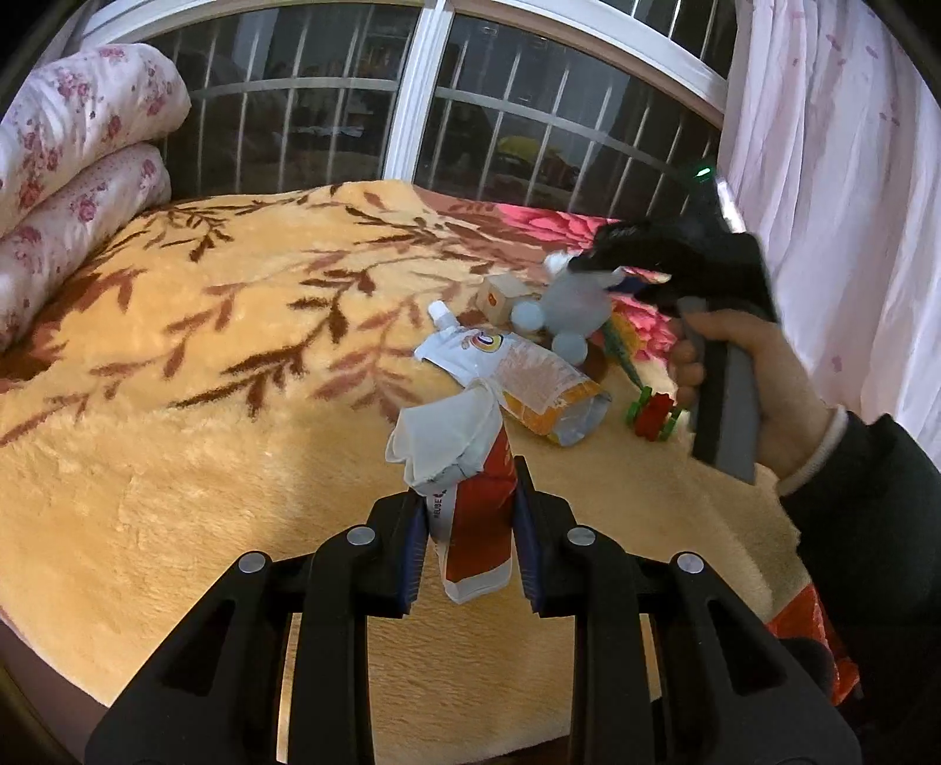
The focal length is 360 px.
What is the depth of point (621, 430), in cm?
25.5
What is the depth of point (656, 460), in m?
0.228
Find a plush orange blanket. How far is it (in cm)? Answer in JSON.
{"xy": [204, 399], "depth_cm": 18.0}
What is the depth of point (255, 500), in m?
0.140
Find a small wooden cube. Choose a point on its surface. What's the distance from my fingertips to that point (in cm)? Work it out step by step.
Where the fingertips would meet: pixel (472, 477), depth ≈ 13.1 cm
Small wooden cube: pixel (501, 290), depth ≈ 31.8 cm
Forward = object depth − fingertip depth = 31.8 − 13.1 = 18.7 cm
Right of the fingertips ≈ 2.5 cm
Down from the fingertips ≈ -11.7 cm
Straight-line distance = √(forward² + right² + down²) = √(18.7² + 2.5² + (-11.7)²) = 22.2 cm
